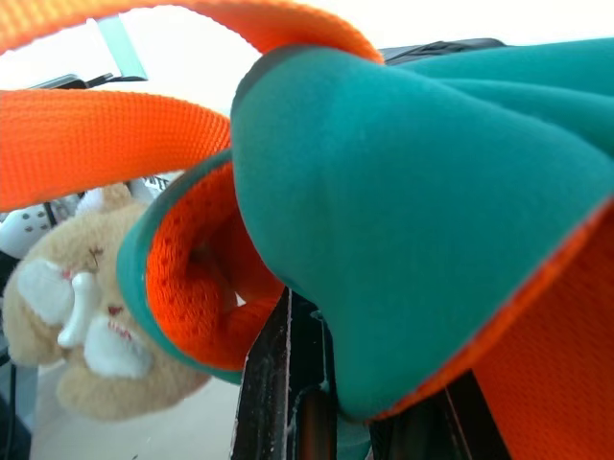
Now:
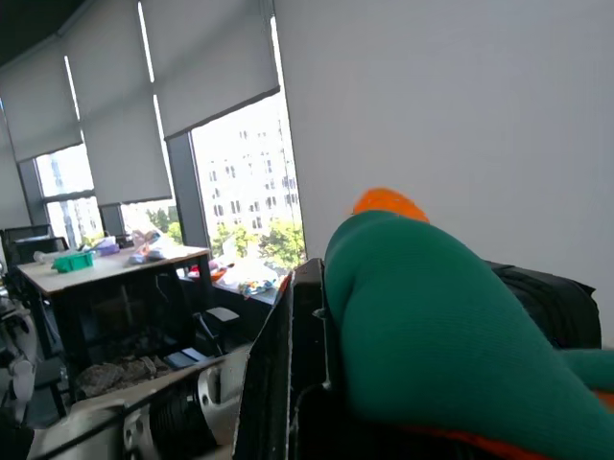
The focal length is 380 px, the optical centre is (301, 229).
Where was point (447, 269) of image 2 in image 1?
on the gripper
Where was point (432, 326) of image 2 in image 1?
on the gripper
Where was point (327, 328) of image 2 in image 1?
on the gripper
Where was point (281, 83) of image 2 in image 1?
out of view
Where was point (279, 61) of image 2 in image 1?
out of view
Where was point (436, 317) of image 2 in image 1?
on the gripper
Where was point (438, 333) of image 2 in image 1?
on the gripper
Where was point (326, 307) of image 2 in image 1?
on the gripper
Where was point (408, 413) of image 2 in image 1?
on the gripper
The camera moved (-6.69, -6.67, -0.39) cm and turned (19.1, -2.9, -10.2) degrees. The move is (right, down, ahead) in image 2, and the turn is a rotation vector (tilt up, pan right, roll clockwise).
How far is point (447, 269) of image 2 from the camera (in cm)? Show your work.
Same point in image 1: it moves with the camera, so can't triangulate
Estimated depth ≈ 6.2 cm
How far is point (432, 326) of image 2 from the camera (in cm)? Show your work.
Same point in image 1: it moves with the camera, so can't triangulate
Estimated depth ≈ 5.7 cm
